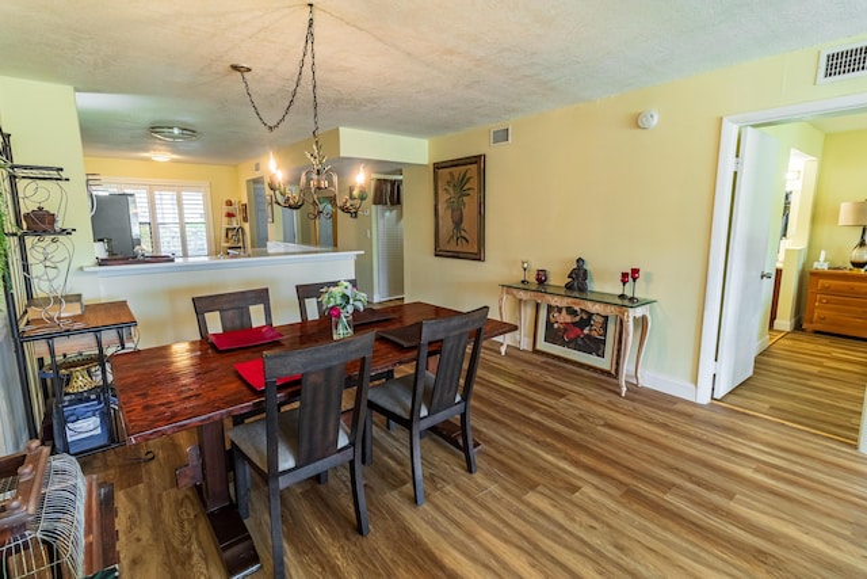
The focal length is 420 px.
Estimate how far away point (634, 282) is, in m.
3.344
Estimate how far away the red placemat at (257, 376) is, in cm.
181.5
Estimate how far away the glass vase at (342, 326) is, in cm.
232.2
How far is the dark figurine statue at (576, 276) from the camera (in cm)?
372.1
